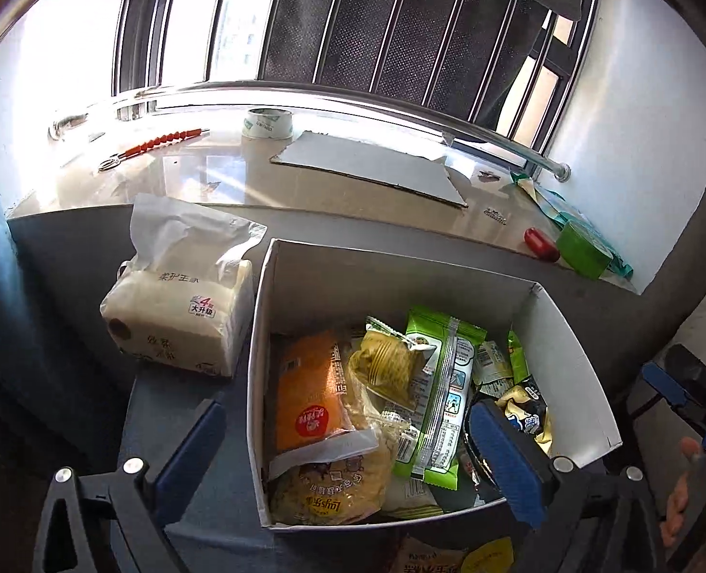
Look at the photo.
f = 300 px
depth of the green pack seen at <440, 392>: 21.7 centimetres
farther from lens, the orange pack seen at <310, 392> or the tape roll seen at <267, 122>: the tape roll
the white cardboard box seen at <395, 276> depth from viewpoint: 26.3 centimetres
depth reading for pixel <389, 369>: 20.9 centimetres
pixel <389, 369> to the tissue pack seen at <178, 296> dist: 18.0 centimetres
